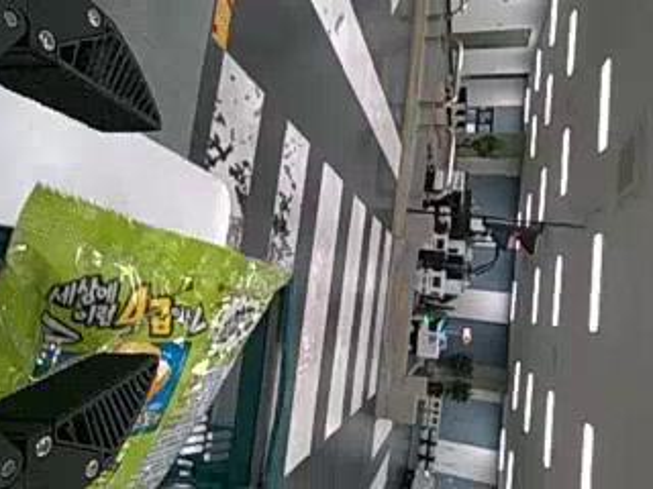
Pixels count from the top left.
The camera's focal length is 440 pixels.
<question>Is it more than 10 m from the camera to the surface at (x=341, y=412)?
A: No
B: Yes</question>
<answer>A</answer>
<question>Please report the distance between the lens and the surface at (x=611, y=365).
A: 2.96 m
B: 4.99 m
C: 1.04 m
D: 1.76 m</question>
<answer>B</answer>
<question>distance from camera to the surface at (x=380, y=102)?
A: 4.89 m
B: 2.68 m
C: 8.94 m
D: 16.34 m</question>
<answer>A</answer>
<question>How distant is the surface at (x=578, y=106) from the surface at (x=380, y=102)?
A: 4.72 m
B: 8.66 m</question>
<answer>A</answer>
